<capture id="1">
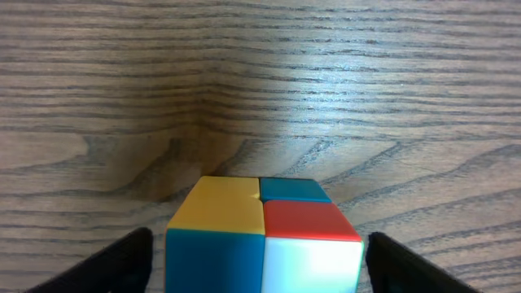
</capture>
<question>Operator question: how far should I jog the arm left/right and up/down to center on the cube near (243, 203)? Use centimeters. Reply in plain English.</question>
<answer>Lining up the fingers on the cube near (243, 203) means moving them 0.5 centimetres left and 2.0 centimetres up.</answer>
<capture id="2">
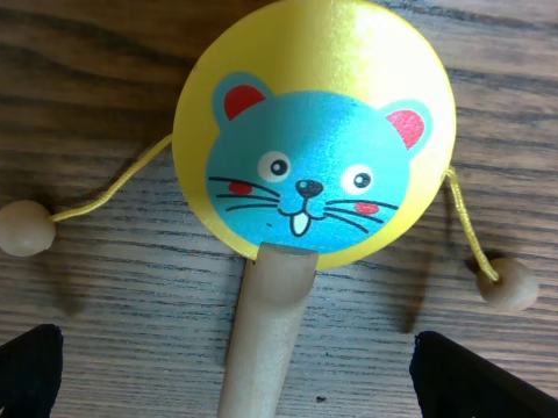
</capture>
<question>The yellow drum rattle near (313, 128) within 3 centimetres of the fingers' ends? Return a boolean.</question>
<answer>false</answer>
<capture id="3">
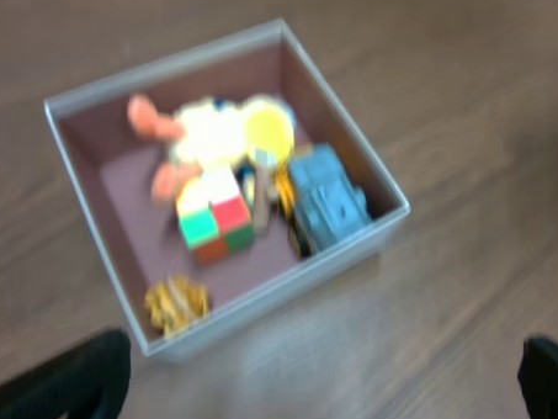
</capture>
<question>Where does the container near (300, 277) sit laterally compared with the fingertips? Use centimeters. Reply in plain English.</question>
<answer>The left/right displacement of the container near (300, 277) relative to the tool tip is 1.7 centimetres left.</answer>
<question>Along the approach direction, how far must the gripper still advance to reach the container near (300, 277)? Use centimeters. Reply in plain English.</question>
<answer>Only counting the approach direction, the container near (300, 277) is forward of the fingertip plane by 14.5 centimetres.</answer>
